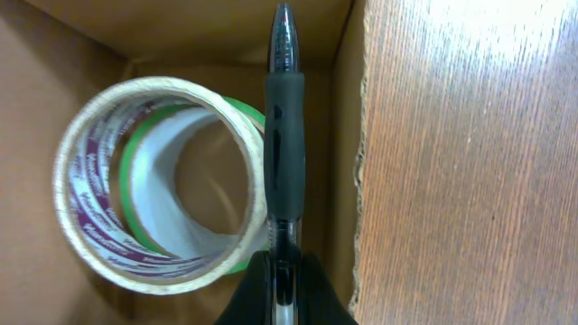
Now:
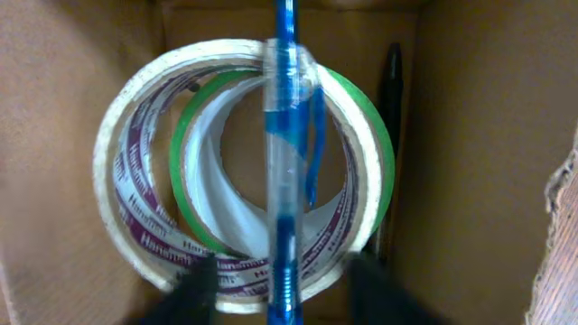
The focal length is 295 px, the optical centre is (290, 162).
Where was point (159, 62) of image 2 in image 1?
[109, 92]
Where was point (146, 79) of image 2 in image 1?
[100, 105]
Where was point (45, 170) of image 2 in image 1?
[18, 183]
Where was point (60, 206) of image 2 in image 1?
[28, 216]
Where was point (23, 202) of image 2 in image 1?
out of view
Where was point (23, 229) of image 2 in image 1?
out of view
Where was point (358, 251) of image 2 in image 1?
on the gripper
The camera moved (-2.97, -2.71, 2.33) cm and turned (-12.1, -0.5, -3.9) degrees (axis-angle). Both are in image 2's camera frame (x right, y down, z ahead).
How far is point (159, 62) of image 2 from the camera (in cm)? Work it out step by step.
Match in image 1: (109, 92)
Lens distortion: small
With the camera's turn undone = (109, 92) rotated by (12.1, 0.5, 3.9) degrees = (106, 9)
Shift in x = 106 − 159 = -53 px
Pixels from centre = 106 − 290 = -184 px
Depth = (focal length × move right − pixels from centre × move ahead) ÷ shift = (295 × (-2.97) − (-184) × 2.33) ÷ (-53) = (-876.15 − (-428.72)) ÷ (-53) = -447.43 ÷ (-53) = 8.4 cm
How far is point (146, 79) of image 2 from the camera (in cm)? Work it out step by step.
Match in image 1: (100, 105)
Lens distortion: small
With the camera's turn undone = (100, 105) rotated by (12.1, 0.5, 3.9) degrees = (97, 23)
Shift in y = 23 − 79 = -56 px
Pixels from centre = 23 − 162 = -139 px
Depth = (focal length × move down − pixels from centre × move ahead) ÷ shift = (295 × (-2.71) − (-139) × 2.33) ÷ (-56) = (-799.45 − (-323.87)) ÷ (-56) = -475.58 ÷ (-56) = 8.5 cm
